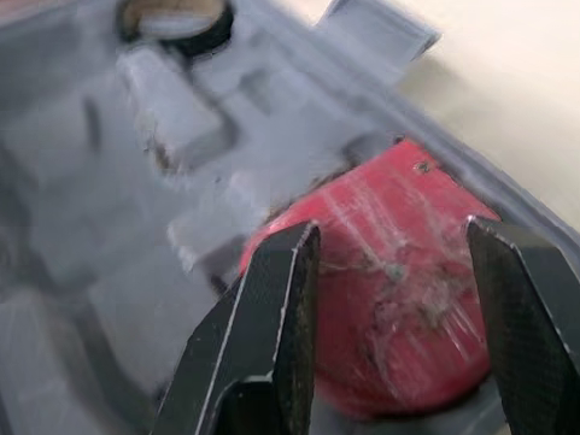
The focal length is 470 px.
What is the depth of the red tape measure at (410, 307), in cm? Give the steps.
True size ≈ 5.5 cm
Edges: (329, 182), (466, 393)
Size in pixels = √((466 - 329)² + (393 - 182)²) = 252 px
Depth = focal length · true size / size in pixels = 470 · 5.5 / 252 = 10.3 cm
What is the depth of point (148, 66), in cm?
16.8
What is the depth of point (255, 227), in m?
0.13
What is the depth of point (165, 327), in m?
0.11
